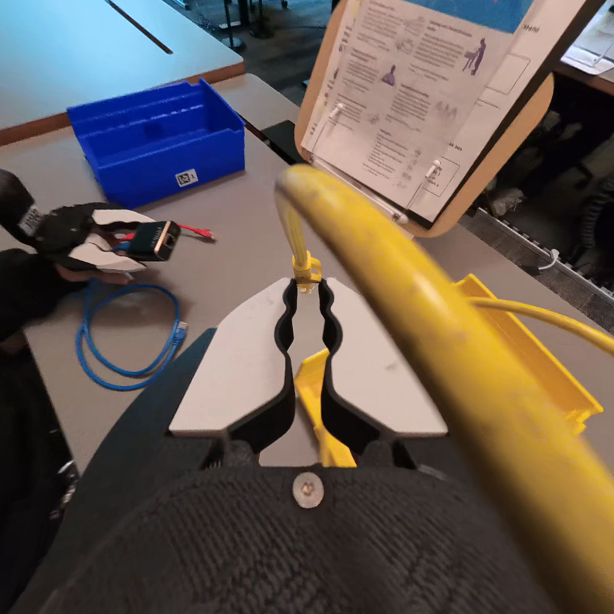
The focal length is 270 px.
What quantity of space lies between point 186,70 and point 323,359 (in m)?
0.936

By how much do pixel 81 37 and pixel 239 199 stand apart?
33.87 inches

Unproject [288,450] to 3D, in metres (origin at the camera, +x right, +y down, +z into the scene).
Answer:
(-0.024, 0.191, 0.369)

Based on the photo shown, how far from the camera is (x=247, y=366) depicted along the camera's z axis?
8.1 centimetres

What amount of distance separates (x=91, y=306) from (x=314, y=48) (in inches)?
130.02

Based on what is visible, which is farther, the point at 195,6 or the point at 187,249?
the point at 195,6

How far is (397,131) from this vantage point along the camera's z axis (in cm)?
40.7

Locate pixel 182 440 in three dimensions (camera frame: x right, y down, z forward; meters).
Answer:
(-0.028, 0.030, 0.063)

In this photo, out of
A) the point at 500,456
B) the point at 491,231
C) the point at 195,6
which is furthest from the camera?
the point at 195,6

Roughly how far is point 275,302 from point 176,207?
55.5 centimetres

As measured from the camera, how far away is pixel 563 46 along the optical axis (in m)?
0.288

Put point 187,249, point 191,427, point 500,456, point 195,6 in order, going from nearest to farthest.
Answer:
point 500,456
point 191,427
point 187,249
point 195,6

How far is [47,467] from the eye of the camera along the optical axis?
366 mm

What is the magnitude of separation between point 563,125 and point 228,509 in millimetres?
2359

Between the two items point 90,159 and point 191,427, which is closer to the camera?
point 191,427

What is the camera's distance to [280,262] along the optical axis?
0.510 meters

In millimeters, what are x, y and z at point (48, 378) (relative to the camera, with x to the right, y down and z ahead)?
(-367, 102, 393)

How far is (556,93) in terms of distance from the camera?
3.886 feet

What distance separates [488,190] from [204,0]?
3.682m

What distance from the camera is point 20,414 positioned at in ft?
1.233

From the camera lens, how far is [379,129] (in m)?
0.419

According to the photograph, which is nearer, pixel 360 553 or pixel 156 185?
pixel 360 553

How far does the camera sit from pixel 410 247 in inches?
1.64
